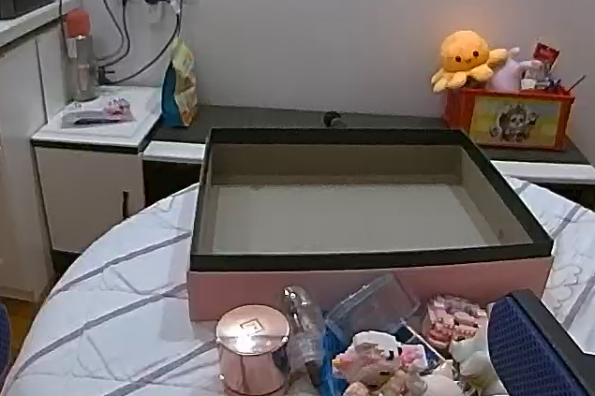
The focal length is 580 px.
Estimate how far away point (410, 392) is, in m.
0.30
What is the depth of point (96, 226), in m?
1.51
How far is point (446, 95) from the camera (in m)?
1.62
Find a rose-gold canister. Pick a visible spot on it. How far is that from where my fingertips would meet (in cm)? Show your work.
Where the fingertips would meet: at (243, 278), depth ≈ 13.1 cm
Rose-gold canister: at (249, 333), depth ≈ 33.5 cm
Forward = object depth - fingertip depth = 33.5 - 13.1 = 20.4 cm
Right of the fingertips ≈ 0.3 cm
Down from the fingertips ≈ 9.0 cm
Total distance = √(forward² + right² + down²) = √(20.4² + 0.3² + 9.0²) = 22.3 cm
